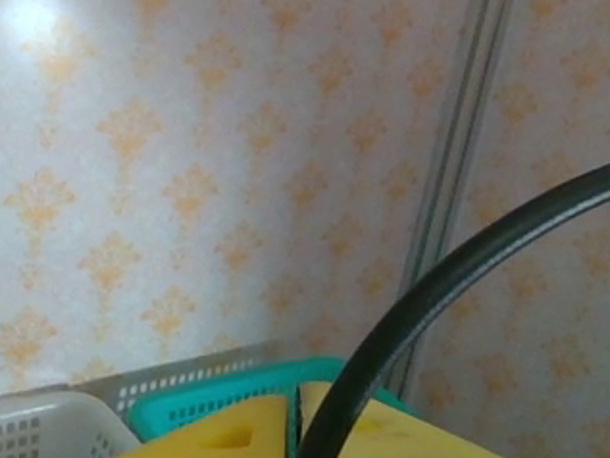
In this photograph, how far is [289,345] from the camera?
0.878 metres

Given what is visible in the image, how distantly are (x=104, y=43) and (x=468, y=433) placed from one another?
2.108 feet

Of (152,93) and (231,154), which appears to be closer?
(152,93)

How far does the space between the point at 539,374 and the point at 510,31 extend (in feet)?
1.266

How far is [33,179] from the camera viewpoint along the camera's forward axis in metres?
0.597

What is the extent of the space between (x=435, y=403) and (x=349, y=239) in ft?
0.853

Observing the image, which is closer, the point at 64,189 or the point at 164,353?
the point at 64,189

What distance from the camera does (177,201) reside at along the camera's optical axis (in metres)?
0.697

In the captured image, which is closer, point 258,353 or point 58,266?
point 58,266

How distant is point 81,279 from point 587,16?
1.874 feet

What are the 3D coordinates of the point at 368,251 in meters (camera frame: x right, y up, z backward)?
(0.075, -0.025, -0.903)

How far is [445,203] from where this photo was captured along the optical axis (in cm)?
90.8

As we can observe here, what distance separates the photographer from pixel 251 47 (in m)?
0.679

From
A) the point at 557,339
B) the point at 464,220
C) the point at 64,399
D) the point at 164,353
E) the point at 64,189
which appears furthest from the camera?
the point at 464,220

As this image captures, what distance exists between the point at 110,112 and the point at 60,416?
26.7cm

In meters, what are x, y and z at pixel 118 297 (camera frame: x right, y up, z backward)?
(-0.170, -0.061, -0.697)

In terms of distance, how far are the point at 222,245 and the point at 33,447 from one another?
0.244 m

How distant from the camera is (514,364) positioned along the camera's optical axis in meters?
0.888

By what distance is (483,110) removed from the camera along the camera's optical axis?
2.878 feet

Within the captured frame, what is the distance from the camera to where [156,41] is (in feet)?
2.018

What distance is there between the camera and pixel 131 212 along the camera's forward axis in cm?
66.8

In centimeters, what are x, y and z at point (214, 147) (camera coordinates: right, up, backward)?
(-8.4, 7.6, -69.8)

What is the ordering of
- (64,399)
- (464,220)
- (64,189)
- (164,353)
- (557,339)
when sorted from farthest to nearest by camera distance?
(464,220) > (557,339) > (164,353) > (64,399) > (64,189)
